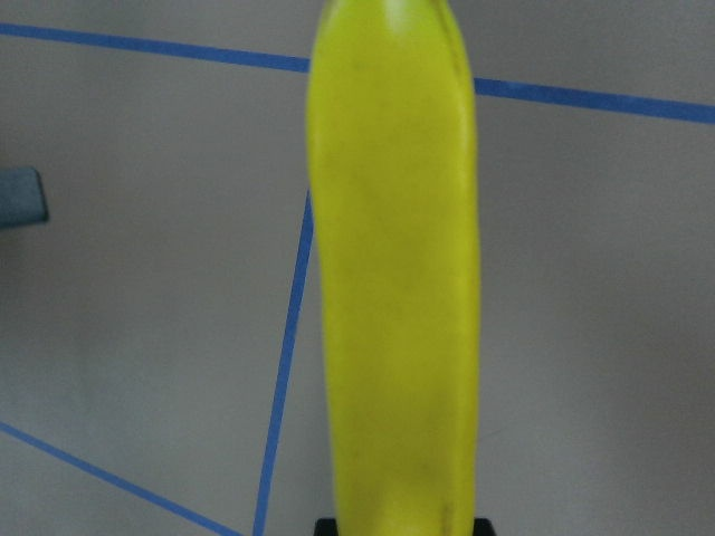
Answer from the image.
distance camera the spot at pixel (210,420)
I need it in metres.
0.441 metres from the camera.
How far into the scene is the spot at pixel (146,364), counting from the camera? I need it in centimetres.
About 45.7 centimetres from the camera.
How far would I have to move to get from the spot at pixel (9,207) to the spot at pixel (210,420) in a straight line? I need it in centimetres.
Roughly 30.8 centimetres.
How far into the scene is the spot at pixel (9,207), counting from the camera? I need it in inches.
Roughly 6.8 inches from the viewpoint.
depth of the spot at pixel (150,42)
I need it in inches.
Approximately 16.2 inches.
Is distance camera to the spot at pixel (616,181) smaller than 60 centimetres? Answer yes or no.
Yes
